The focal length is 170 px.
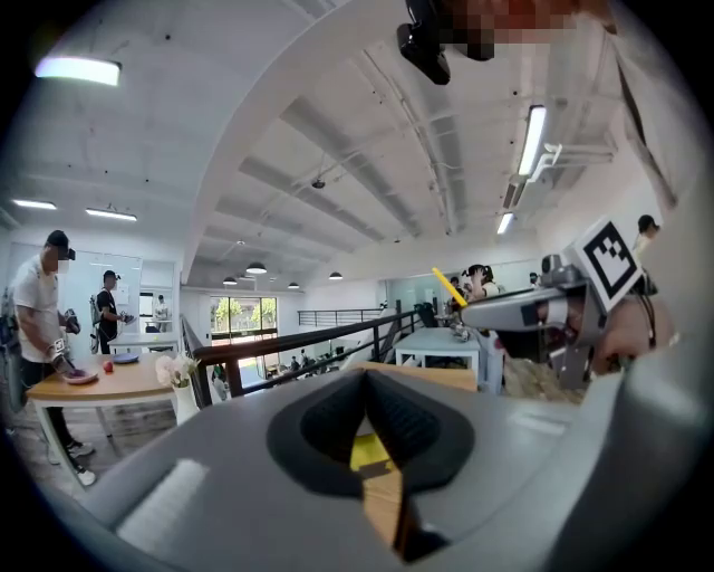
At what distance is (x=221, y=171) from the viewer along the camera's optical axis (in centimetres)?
87.3

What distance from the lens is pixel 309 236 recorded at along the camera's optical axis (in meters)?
5.32

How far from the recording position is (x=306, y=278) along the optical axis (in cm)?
780.8

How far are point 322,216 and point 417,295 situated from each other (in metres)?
4.36

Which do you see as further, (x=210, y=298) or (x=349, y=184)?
(x=210, y=298)

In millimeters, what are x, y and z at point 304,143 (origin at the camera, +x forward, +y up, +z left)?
(2153, 2264, 890)

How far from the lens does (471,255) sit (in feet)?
16.01

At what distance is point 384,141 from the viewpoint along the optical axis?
2165 mm

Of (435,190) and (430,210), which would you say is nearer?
(435,190)

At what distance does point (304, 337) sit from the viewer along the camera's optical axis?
3.300 feet

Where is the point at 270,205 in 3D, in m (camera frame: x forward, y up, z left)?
(3.655, 1.982, 2.203)

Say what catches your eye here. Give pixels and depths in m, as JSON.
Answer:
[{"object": "bare beamed ceiling", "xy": [369, 135], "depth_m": 2.060}]

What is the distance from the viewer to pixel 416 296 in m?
6.23

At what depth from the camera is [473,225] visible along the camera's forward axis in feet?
15.41

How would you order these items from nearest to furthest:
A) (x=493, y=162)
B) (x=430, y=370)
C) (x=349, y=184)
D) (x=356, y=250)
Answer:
(x=430, y=370) < (x=493, y=162) < (x=349, y=184) < (x=356, y=250)

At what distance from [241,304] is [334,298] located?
12.998 ft

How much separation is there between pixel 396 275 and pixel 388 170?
3800mm

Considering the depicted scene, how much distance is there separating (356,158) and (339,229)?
300.2cm
